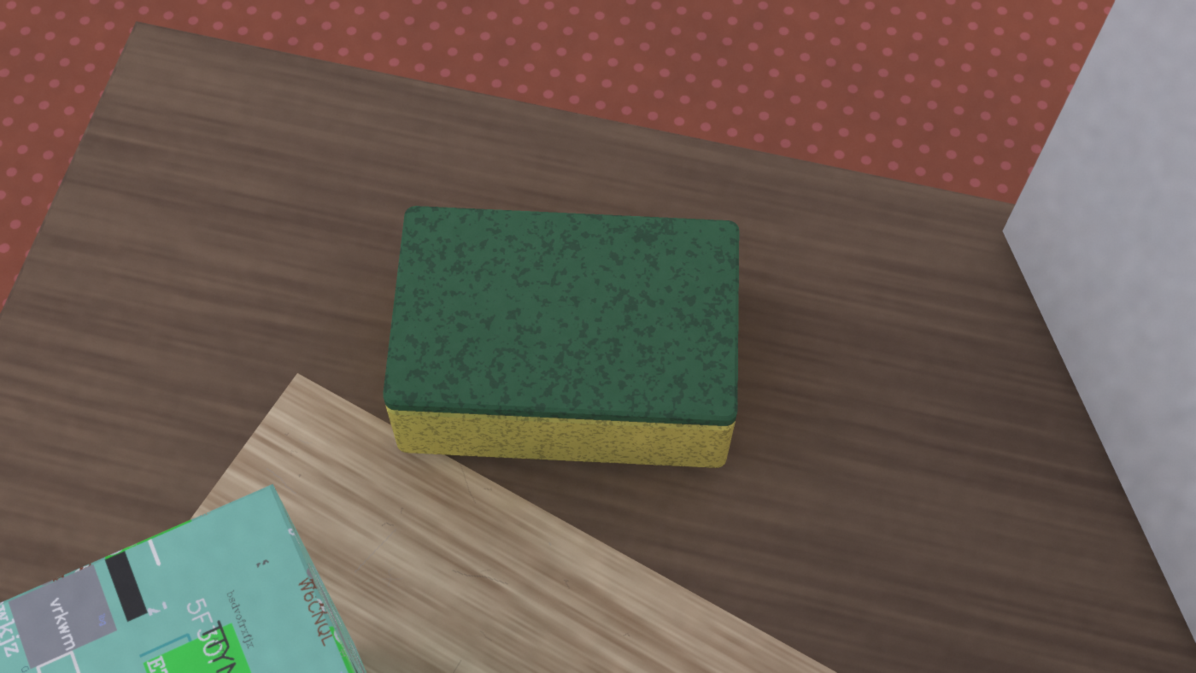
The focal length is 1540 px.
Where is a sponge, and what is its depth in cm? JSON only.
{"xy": [565, 336], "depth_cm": 43.9}
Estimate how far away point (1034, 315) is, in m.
0.488
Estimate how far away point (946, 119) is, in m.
1.636
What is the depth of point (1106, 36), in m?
0.401
